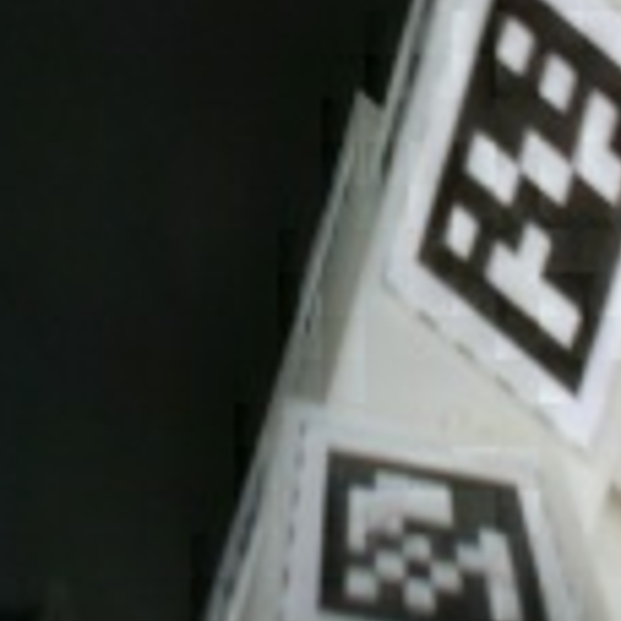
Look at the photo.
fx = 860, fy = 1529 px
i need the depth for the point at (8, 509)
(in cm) 20.9
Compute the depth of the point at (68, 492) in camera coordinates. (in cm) 20.7
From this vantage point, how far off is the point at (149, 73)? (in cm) 19.0
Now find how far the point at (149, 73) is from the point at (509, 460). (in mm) 119
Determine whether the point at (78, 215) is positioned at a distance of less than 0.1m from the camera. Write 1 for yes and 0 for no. 0
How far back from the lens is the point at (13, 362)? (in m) 0.203
